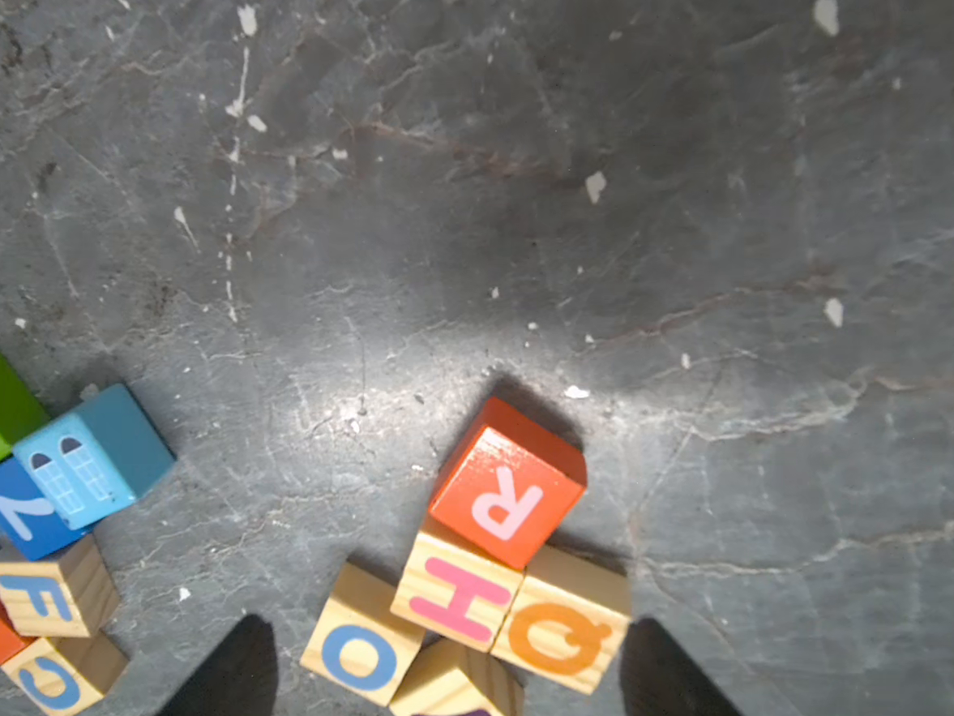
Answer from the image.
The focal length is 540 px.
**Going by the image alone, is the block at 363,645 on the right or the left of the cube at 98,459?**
right

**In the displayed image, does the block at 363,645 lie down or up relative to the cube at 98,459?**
down

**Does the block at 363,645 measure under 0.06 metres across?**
yep

